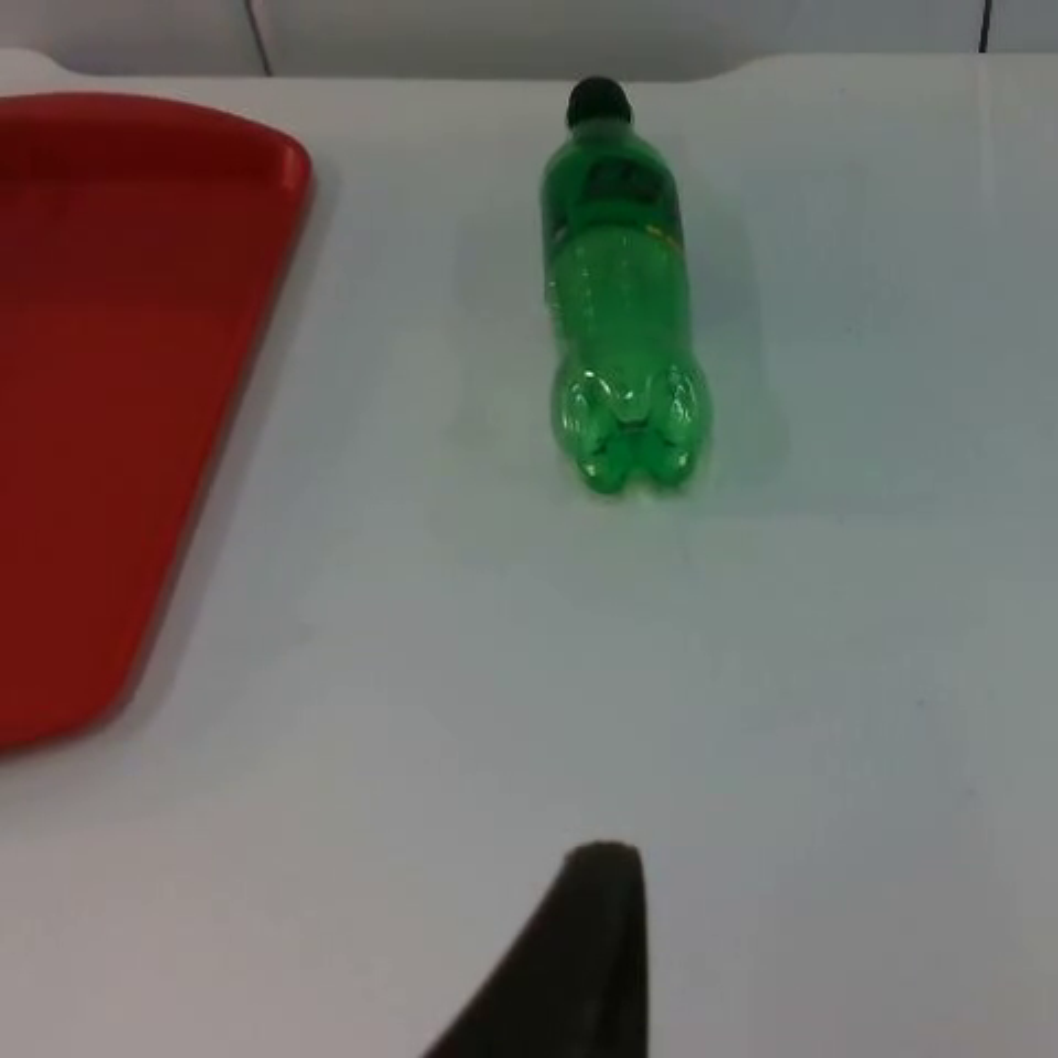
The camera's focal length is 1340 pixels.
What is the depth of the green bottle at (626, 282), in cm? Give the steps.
True size ≈ 5.7 cm
Endpoints: (546, 291), (687, 276)
Size in the image = √((687 − 546)² + (291 − 276)²) = 142 px
Distance = focal length × true size ÷ size in the image = 1340 × 5.7 ÷ 142 = 53.8 cm
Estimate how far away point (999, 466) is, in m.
0.53
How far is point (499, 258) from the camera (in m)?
0.62
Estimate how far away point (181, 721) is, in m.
0.47
